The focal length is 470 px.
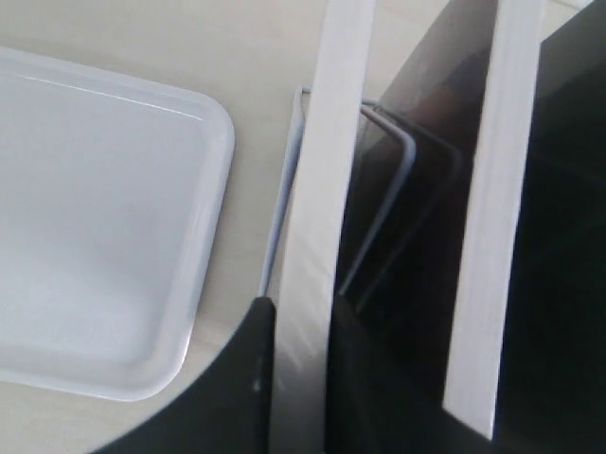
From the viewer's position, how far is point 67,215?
0.967 ft

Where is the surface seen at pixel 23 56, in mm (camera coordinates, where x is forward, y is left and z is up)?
(305, 180, 98)

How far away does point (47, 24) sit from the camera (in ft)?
1.033

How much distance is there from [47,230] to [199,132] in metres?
0.111

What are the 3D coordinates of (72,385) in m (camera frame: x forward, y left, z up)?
(0.278, 0.135, -0.105)

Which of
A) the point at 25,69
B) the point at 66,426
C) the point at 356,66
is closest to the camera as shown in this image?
the point at 356,66

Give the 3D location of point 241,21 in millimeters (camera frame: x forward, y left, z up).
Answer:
(331, 42, 131)

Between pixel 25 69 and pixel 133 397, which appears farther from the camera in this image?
pixel 25 69

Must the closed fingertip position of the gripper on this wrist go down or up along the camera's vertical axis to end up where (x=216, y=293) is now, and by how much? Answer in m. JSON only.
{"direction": "down", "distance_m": 0.023}

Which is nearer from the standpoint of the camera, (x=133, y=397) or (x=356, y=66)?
(x=356, y=66)

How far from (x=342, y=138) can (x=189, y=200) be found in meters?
0.218

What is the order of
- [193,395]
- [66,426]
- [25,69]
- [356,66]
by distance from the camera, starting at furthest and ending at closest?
[25,69] > [66,426] > [356,66] > [193,395]

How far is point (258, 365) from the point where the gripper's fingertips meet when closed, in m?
0.037

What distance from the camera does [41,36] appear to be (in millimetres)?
313

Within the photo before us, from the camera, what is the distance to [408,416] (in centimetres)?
6.9

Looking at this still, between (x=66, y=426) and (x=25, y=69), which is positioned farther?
(x=25, y=69)

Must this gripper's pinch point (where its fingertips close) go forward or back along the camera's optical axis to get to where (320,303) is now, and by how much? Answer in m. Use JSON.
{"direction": "back", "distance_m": 0.024}

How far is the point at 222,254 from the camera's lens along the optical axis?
0.994ft

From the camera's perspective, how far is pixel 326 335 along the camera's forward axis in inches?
3.76

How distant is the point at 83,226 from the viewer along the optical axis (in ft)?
0.967

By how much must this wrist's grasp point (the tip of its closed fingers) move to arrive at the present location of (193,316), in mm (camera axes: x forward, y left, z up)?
(169, 66, -36)

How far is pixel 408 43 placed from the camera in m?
0.344

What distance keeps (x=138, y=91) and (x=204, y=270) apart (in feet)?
0.413

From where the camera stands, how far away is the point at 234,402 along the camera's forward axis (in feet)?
0.235

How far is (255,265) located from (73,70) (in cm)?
17.4

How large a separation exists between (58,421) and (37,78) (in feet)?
0.699

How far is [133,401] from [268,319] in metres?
0.223
